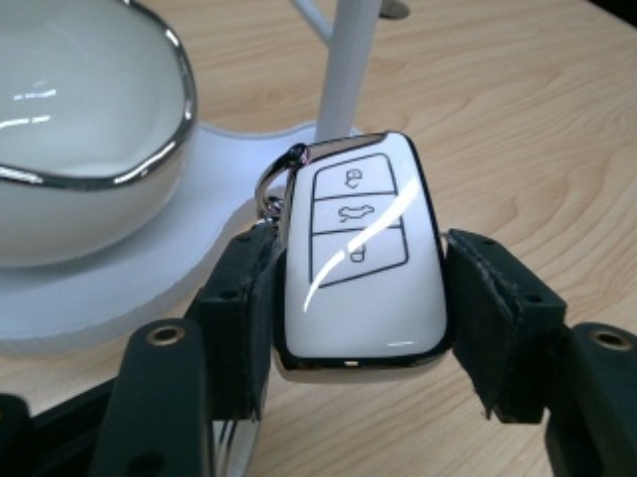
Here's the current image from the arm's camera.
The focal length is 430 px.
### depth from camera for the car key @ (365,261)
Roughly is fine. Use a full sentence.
In camera coordinates, the car key @ (365,261) has a depth of 0.09 m.

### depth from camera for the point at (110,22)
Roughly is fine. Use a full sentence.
In camera coordinates, the point at (110,22) has a depth of 0.20 m.

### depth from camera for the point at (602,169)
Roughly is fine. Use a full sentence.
In camera coordinates, the point at (602,169) has a depth of 0.31 m.

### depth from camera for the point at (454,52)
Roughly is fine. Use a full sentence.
In camera coordinates, the point at (454,52) has a depth of 0.39 m.

